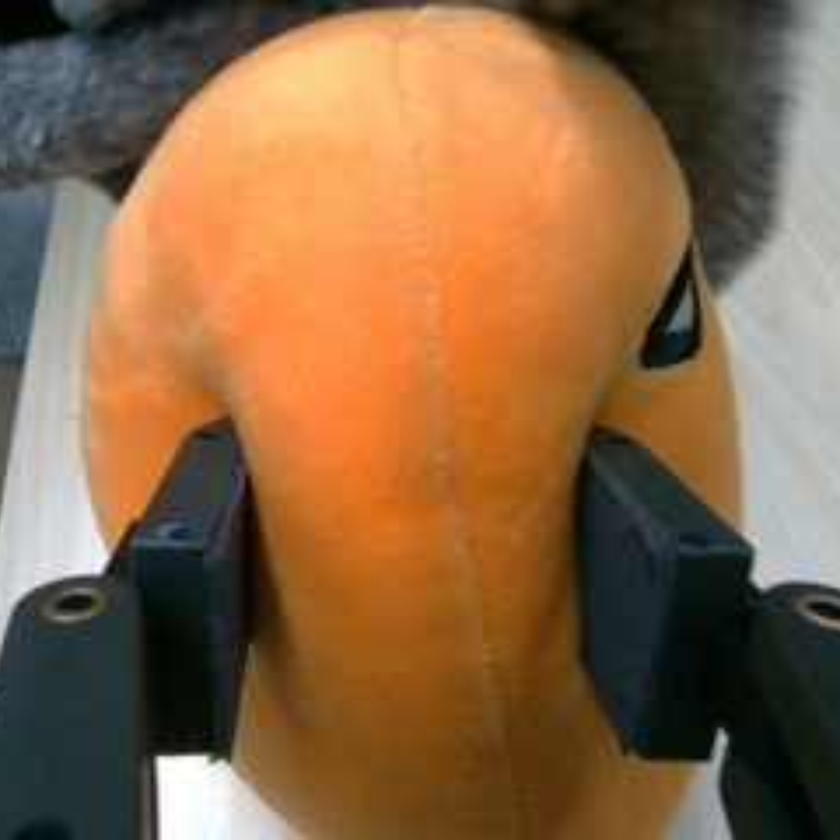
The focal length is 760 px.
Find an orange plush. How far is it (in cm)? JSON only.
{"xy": [397, 246], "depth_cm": 7.7}
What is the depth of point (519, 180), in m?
0.076
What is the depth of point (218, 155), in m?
0.084
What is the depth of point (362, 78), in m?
0.079
